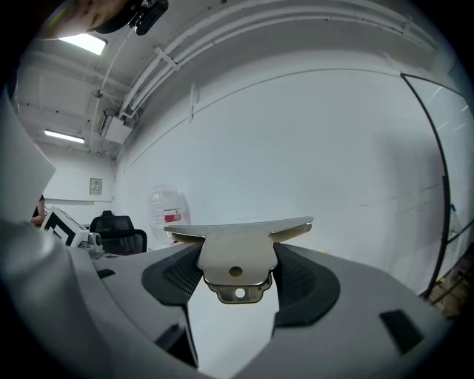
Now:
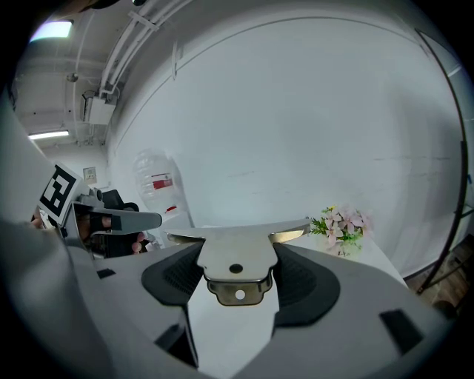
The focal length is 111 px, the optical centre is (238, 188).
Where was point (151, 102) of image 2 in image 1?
[167, 137]
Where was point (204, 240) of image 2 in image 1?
on the gripper
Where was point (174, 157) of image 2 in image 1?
[185, 193]
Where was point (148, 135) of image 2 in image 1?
[161, 167]
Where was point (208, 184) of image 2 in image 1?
[214, 223]
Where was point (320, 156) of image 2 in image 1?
[311, 206]
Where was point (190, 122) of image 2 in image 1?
[203, 166]
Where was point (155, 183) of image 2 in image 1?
[166, 216]
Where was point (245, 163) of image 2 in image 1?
[248, 209]
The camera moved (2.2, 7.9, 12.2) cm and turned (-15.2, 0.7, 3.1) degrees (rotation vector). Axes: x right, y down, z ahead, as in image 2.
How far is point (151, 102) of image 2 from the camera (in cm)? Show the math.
Same point in image 1: (167, 137)
Lens distortion: too large to triangulate
Depth by eye ≈ 91.0 cm
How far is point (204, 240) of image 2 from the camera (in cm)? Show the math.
Same point in image 1: it moves with the camera, so can't triangulate
Depth by eye ≈ 9.7 cm
